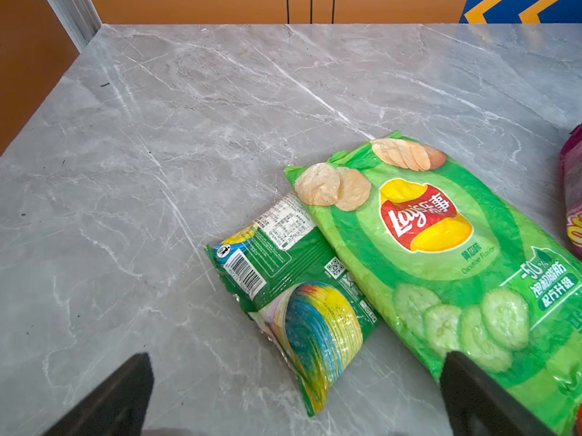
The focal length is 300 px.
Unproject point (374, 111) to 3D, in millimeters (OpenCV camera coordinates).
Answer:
(100, -120, 353)

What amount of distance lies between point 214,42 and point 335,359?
0.438 m

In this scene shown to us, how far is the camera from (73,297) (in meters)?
0.257

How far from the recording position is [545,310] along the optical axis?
0.211 meters

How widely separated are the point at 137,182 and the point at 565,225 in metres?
0.411

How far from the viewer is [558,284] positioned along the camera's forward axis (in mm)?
217

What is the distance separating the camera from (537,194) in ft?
0.938

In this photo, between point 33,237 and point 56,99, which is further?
point 56,99

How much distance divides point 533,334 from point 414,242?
9.4cm

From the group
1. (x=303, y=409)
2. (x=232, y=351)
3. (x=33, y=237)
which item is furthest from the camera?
(x=33, y=237)

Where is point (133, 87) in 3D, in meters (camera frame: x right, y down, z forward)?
(-0.209, -0.163, 0.398)

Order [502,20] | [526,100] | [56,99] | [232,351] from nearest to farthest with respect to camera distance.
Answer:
[232,351] → [526,100] → [56,99] → [502,20]

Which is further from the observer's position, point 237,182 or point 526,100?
point 526,100

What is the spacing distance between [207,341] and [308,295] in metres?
0.085

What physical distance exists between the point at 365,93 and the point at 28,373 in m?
0.405

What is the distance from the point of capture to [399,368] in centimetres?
21.9

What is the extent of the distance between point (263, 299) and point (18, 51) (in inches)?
18.89

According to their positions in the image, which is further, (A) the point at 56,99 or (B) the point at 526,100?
(A) the point at 56,99

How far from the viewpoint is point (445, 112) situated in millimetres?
348

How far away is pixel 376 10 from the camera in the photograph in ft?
1.505

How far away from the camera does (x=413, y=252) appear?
22.4 cm

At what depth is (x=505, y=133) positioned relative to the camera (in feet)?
1.069

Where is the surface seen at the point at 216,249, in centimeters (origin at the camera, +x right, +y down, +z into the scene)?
(-6.0, 2.3, 25.0)
